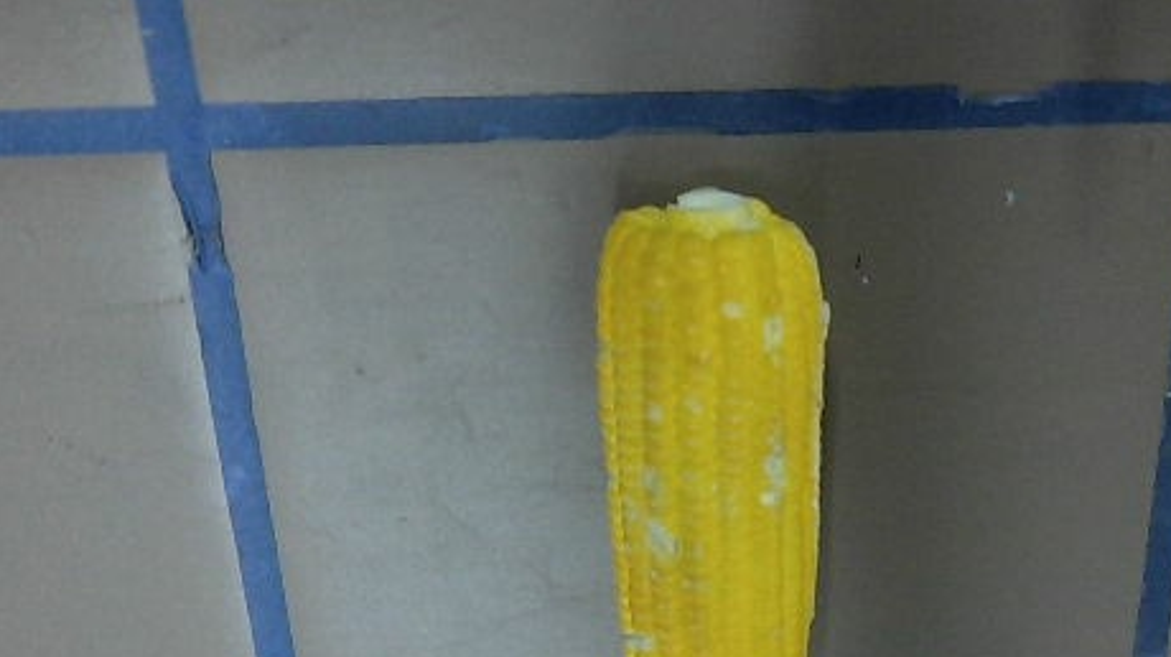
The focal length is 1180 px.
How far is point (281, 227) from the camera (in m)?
0.270
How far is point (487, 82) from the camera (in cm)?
26.2
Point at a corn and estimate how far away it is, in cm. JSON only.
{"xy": [708, 281], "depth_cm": 23.9}
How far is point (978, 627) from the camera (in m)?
0.326
